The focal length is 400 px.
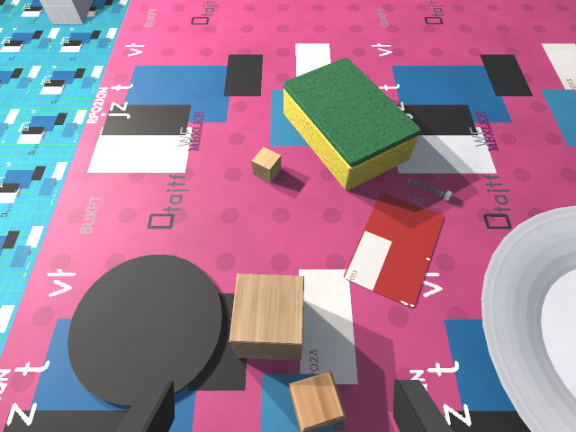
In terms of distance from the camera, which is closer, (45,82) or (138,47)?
(138,47)

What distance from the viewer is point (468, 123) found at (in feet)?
1.240

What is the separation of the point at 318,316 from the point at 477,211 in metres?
0.159

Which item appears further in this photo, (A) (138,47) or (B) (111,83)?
(A) (138,47)

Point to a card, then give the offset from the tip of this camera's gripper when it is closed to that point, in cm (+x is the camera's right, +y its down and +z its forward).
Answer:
[395,249], offset (8.4, -4.0, 16.3)

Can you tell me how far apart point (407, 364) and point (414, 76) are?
0.948 ft

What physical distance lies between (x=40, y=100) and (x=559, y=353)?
161.7cm

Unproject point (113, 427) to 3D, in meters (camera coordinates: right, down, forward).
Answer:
(-0.107, 0.129, 0.245)

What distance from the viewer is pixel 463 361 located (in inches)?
10.44

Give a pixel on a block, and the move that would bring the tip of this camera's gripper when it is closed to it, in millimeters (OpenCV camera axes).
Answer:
(266, 164), offset (-16, -108, 185)

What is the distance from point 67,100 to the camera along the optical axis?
4.582ft

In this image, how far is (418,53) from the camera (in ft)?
1.418

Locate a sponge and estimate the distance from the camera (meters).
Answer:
(349, 122), 0.327 meters

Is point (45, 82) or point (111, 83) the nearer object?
point (111, 83)

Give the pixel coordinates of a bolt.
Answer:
[433, 190]

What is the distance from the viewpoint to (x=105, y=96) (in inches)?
15.65

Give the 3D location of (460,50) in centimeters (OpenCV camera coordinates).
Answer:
(18.7, -17.9, 43.5)

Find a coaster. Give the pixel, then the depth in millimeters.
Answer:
(145, 328), 273 millimeters

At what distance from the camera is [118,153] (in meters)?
0.359

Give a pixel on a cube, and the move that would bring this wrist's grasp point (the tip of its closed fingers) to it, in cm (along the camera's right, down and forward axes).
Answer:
[317, 402], offset (1.8, 4.1, 8.4)

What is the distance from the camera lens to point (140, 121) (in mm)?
380

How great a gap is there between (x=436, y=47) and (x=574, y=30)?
16.5 centimetres

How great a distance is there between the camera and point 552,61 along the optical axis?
0.425 metres
